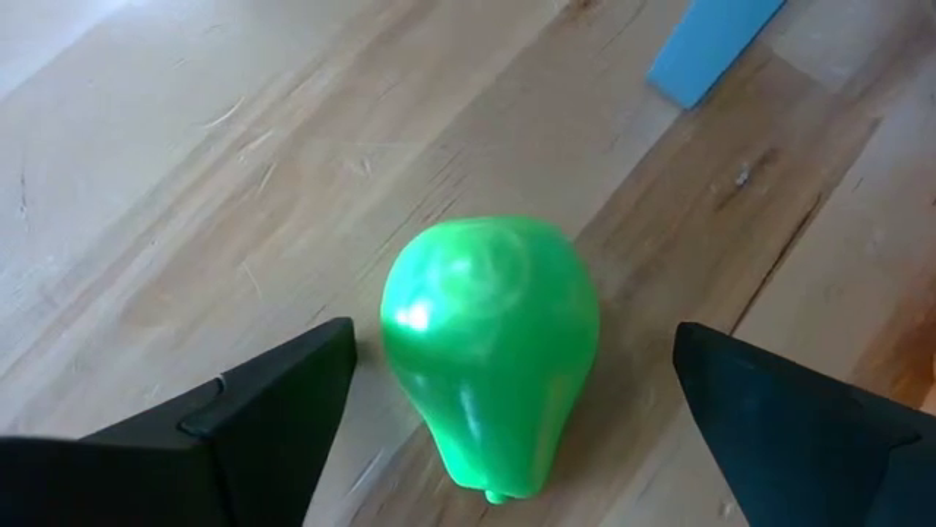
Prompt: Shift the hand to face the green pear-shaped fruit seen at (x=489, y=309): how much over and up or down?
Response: Left: 0.7 cm, then up: 1.7 cm.

